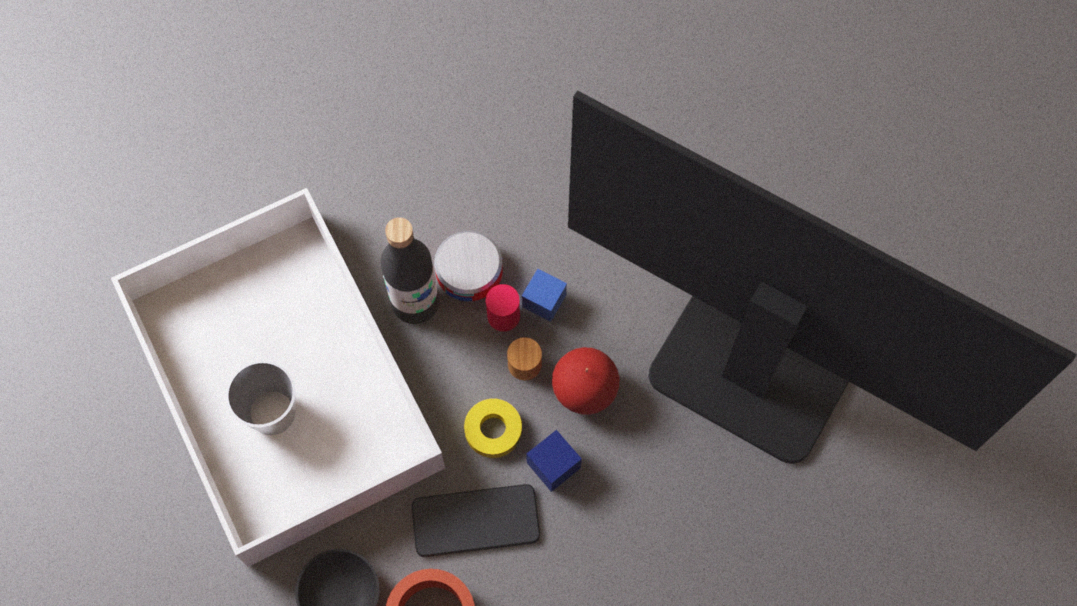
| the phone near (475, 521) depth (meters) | 1.78 |
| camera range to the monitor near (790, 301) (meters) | 1.58 |
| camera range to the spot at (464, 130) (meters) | 1.97 |
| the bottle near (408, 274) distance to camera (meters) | 1.73 |
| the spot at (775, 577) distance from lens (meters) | 1.76 |
